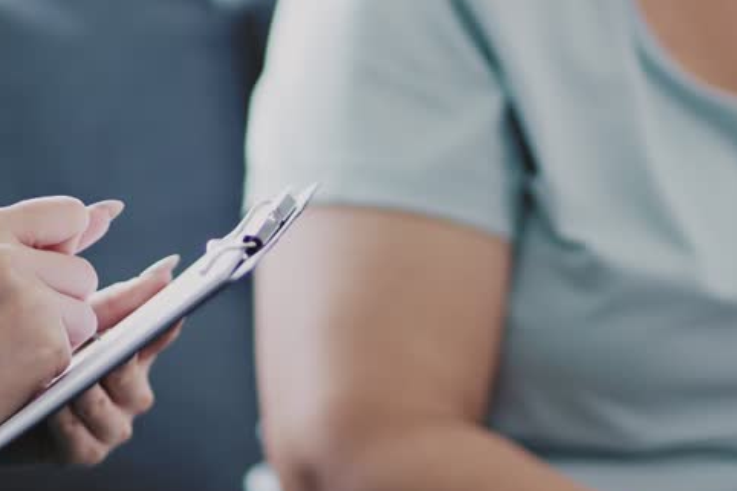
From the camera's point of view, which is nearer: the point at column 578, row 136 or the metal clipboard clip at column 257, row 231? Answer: The metal clipboard clip at column 257, row 231.
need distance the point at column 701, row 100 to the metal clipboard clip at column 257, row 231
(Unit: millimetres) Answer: 543 millimetres.
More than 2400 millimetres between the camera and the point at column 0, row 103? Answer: No.
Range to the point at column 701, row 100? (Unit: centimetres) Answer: 141.0 centimetres.
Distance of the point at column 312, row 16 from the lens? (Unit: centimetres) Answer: 140.7 centimetres.
